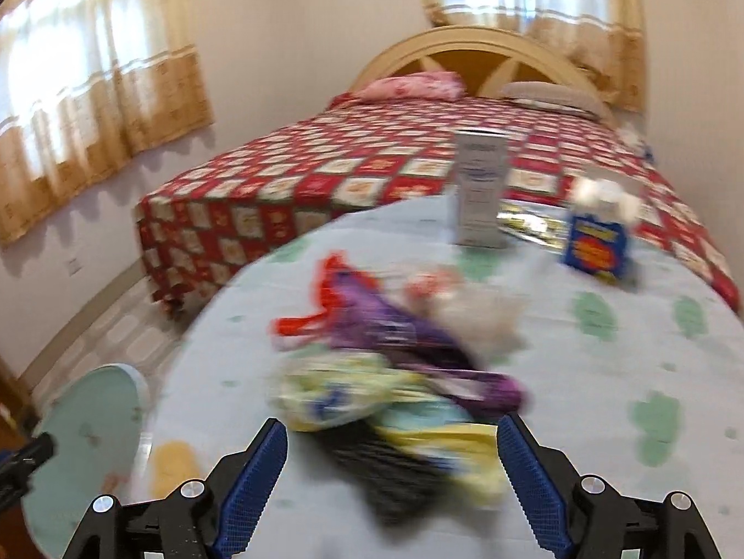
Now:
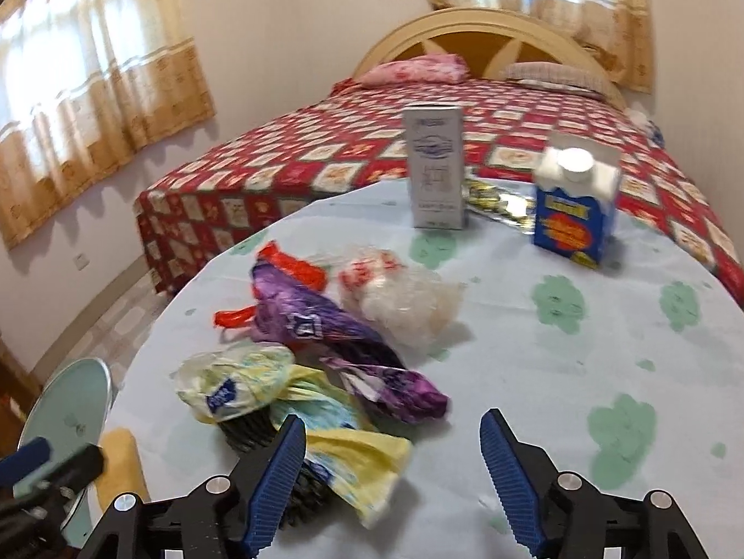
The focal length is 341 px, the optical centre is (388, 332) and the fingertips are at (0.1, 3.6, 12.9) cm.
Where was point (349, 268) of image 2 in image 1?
[416, 280]
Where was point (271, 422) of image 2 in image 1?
[372, 425]
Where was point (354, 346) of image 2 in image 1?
[434, 353]
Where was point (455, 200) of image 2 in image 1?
[493, 220]
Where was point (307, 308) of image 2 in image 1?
[389, 317]
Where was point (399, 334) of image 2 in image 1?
[470, 342]
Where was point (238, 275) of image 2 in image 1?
[286, 283]
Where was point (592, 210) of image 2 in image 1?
[619, 235]
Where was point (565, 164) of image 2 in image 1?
[600, 195]
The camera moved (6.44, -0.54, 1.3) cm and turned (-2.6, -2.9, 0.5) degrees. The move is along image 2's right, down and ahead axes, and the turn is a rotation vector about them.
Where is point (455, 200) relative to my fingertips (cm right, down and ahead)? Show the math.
Match in image 1: (493, 220)
Lens distortion: too large to triangulate
Depth by eye ~ 31.5 cm
Right of the camera ~ 6.6 cm
Down from the camera ~ -13.0 cm
From the fingertips = (right, down, depth) - fingertips = (6.6, -13.0, 31.5) - (0.1, 3.6, 12.9) = (6.5, -16.6, 18.6) cm
If I closed now, would that point be between the fingertips? no
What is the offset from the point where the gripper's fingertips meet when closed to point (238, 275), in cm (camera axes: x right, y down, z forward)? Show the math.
Match in image 1: (286, 283)
Lens distortion: too large to triangulate
Depth by eye ~ 31.8 cm
Right of the camera ~ -15.2 cm
Down from the camera ~ -5.7 cm
From the fingertips = (right, down, depth) - fingertips = (-15.2, -5.7, 31.8) - (0.1, 3.6, 12.9) = (-15.3, -9.3, 18.9) cm
If I closed now, would that point be between the fingertips? no
